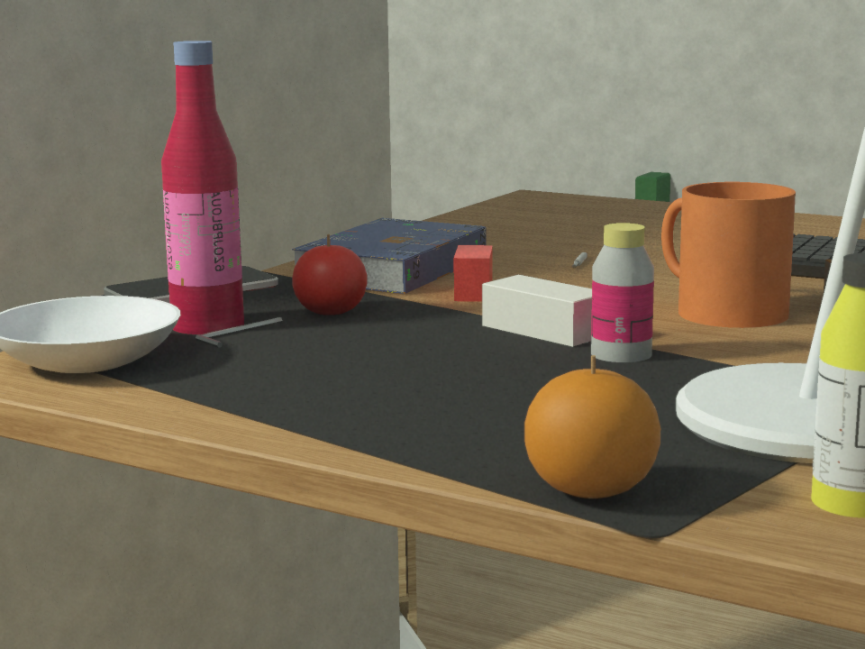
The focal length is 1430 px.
straight-line distance the bowl at (x=86, y=327) to the block at (x=472, y=271) (cm)	33.6
Distance (the mug at (x=732, y=252), the bottle at (x=623, y=297)) (cm)	14.4
line length point (x=108, y=316) to point (x=319, y=288) (cm)	17.2
depth to the bottle at (x=623, y=297) (cm)	105.6
distance between point (x=386, y=288) and point (x=506, y=441) (cm)	42.1
camera depth of the block at (x=472, y=271) (cm)	125.7
